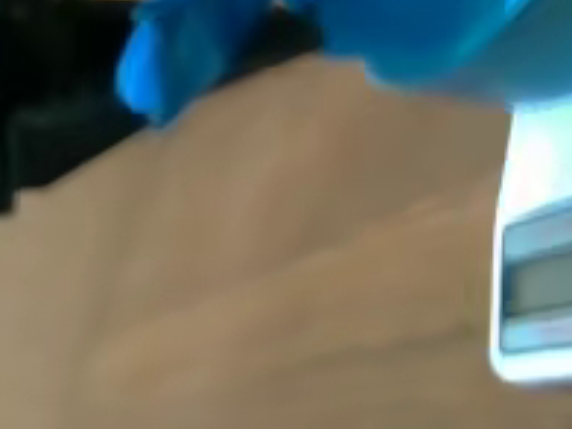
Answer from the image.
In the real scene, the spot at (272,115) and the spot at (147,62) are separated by 21.8 in, point to point.
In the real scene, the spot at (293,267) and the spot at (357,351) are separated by 4.8 in, point to point.
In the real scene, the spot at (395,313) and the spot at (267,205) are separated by 9.1 in, point to point.
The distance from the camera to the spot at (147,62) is 7.7 in.
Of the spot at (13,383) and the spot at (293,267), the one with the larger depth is the spot at (13,383).
